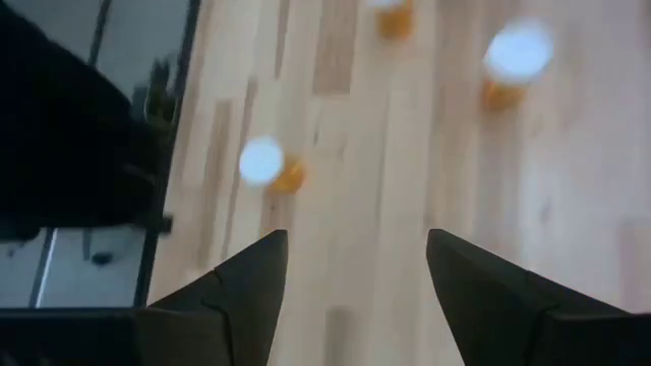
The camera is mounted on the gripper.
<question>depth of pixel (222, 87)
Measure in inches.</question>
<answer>I'd say 16.6 in.</answer>
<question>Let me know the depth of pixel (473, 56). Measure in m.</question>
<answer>That's 0.331 m.</answer>
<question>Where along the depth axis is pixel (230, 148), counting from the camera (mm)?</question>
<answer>The camera is 400 mm from pixel (230, 148).</answer>
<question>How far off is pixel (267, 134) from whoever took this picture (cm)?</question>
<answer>38.9 cm, roughly.</answer>
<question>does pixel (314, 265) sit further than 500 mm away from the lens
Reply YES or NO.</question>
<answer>NO</answer>
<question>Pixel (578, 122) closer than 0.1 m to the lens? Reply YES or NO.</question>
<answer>NO</answer>
